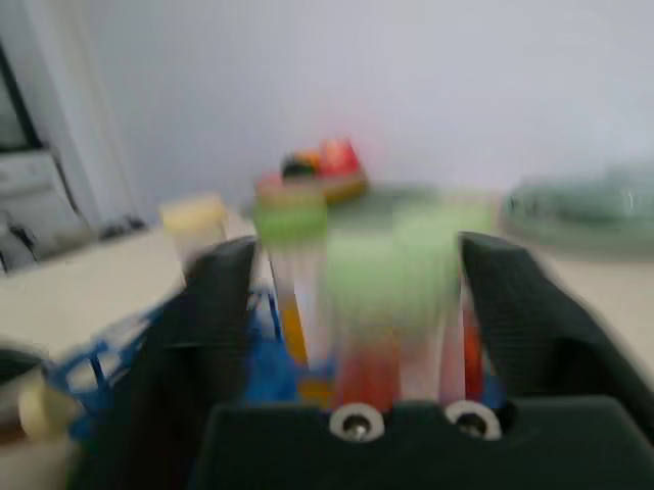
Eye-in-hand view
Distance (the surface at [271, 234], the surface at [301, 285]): 3.0cm
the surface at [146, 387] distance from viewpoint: 6.3cm
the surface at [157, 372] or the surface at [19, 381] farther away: the surface at [19, 381]
